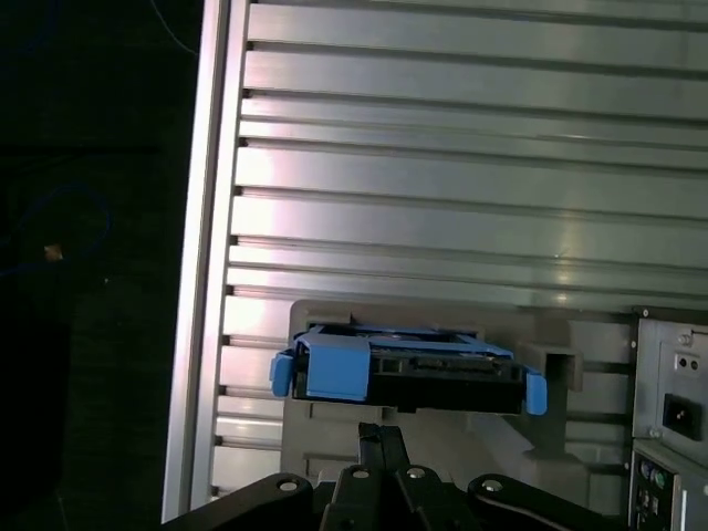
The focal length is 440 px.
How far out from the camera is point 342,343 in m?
0.20

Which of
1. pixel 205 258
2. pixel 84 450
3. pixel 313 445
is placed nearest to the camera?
pixel 313 445

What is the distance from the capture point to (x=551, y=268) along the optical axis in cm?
34.5

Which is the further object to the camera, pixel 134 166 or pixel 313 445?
pixel 134 166

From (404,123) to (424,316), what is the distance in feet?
0.51

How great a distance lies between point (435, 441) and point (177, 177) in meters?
1.04

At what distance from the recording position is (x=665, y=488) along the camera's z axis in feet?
0.95

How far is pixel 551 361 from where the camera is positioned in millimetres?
322

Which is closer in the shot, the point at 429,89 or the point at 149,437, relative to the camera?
the point at 429,89

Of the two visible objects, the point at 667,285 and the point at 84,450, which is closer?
the point at 667,285

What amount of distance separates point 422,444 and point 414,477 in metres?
0.24

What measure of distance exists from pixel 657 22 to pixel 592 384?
29.3cm

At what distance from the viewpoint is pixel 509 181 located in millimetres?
347

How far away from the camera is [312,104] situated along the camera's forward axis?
351 millimetres

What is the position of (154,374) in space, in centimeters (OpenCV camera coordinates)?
(-52.2, 26.9, 113.3)

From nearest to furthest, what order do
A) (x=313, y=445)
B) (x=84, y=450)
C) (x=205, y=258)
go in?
(x=313, y=445) < (x=205, y=258) < (x=84, y=450)

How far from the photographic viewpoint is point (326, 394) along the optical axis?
0.18 m

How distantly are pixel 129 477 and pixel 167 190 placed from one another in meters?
0.75

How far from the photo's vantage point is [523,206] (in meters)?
0.35

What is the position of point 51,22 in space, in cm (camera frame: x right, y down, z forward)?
(-81.5, -66.8, 116.5)

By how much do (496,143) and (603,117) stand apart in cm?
8.9

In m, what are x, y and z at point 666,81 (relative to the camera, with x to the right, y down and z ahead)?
(0.251, -0.153, 0.348)

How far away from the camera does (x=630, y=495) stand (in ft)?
1.07
